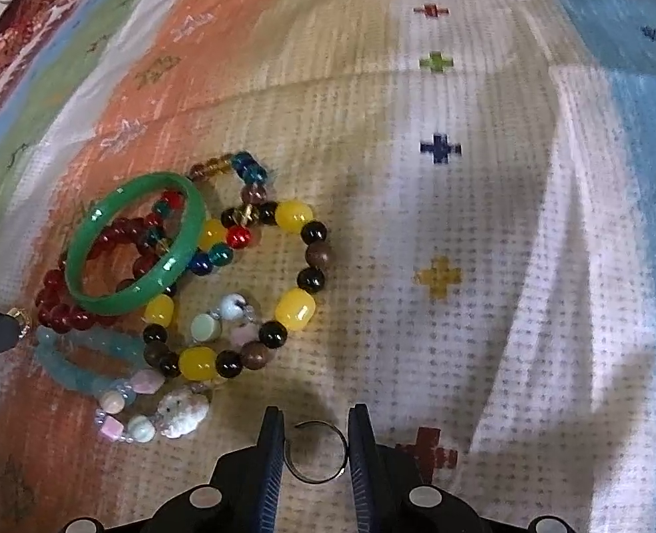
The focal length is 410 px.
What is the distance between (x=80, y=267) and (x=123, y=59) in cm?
23.2

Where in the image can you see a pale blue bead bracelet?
(84, 361)

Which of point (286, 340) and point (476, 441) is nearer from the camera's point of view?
point (476, 441)

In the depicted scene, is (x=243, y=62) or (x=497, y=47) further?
(x=243, y=62)

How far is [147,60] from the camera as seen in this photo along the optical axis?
275 millimetres

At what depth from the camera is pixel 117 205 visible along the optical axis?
0.605 feet

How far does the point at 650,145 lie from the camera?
0.131 meters

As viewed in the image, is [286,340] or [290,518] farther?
[286,340]

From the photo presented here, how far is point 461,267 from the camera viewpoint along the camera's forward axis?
133 mm

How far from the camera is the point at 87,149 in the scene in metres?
0.240

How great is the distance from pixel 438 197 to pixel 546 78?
0.297 ft

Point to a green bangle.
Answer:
(134, 244)

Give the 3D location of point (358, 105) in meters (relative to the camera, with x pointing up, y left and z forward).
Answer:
(0.075, -0.014, 0.179)

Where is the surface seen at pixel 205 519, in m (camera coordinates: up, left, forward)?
(-0.045, 0.022, 0.062)

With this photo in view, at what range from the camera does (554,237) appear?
12.8 centimetres

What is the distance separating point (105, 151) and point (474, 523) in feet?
0.888

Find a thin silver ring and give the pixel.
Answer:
(319, 451)

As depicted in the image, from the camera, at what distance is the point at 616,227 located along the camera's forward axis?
123 mm

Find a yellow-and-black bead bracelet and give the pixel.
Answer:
[251,294]

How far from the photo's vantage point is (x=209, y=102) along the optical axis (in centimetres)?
21.6

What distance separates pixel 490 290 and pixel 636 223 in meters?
0.068
